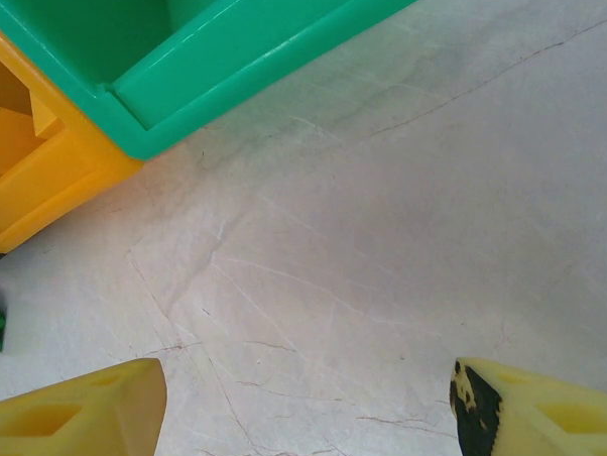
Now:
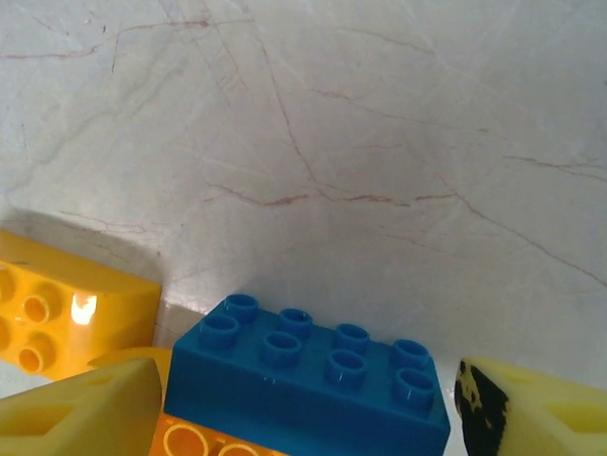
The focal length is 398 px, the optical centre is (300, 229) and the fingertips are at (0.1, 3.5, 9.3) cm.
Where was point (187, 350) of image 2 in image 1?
out of view
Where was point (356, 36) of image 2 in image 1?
[253, 345]
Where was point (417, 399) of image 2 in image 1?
out of view
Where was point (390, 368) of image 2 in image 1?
out of view
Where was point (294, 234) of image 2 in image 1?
out of view
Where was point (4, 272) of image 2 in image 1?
out of view
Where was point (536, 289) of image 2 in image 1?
out of view
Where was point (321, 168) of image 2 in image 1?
[253, 434]
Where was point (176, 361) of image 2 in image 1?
out of view
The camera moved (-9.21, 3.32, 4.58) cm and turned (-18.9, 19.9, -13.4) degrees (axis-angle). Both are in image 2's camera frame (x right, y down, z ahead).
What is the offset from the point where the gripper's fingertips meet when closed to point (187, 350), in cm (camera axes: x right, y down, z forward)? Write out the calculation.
Same point in image 1: out of view, so can't triangulate
Depth: about 8.5 cm
Right of the camera = (x - centre x) * depth / focal length = (187 - 300) * 8.5 / 398 = -2.4 cm
Down from the camera = (y - centre y) * depth / focal length = (350 - 229) * 8.5 / 398 = 2.6 cm
Offset = (right, down, depth) - fingertips = (-2.4, 2.6, 8.5) - (0.1, 3.5, 9.3) = (-2.5, -0.9, -0.8) cm
Is that point where the fingertips would close? maybe
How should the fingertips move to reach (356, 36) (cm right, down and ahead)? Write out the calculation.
Same point in image 1: (253, 345)
Lens distortion: small
With the camera's turn undone = (253, 345) rotated by (18.9, -19.9, 13.4) degrees = (92, 184)
Disparity in x = 92 - 356 = -264 px
Pixels from centre = 92 - 300 = -208 px
Depth = (focal length * move right - pixels from centre * move ahead) / disparity = (398 * (-9.21) - (-208) * 4.58) / (-264) = (-3665.58 - (-952.64)) / (-264) = -2712.94 / (-264) = 10.3 cm
Right of the camera = (x - centre x) * depth / focal length = (356 - 300) * 10.3 / 398 = 1.4 cm
Down from the camera = (y - centre y) * depth / focal length = (36 - 229) * 10.3 / 398 = -5.0 cm
Offset = (right, down, depth) - fingertips = (1.4, -5.0, 10.3) - (0.1, 3.5, 9.3) = (1.3, -8.5, 1.0) cm
Is that point where the fingertips would close? no
